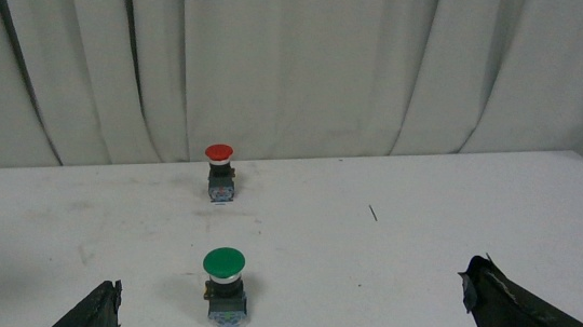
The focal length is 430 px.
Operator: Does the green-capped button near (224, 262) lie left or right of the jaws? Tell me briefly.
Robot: Confirmed: left.
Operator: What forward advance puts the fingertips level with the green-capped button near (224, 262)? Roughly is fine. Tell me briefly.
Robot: The green-capped button near (224, 262) is 224 millimetres ahead.
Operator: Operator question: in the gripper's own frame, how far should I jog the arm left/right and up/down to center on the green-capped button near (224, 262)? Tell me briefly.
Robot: The gripper should go 25 millimetres left and 183 millimetres down.
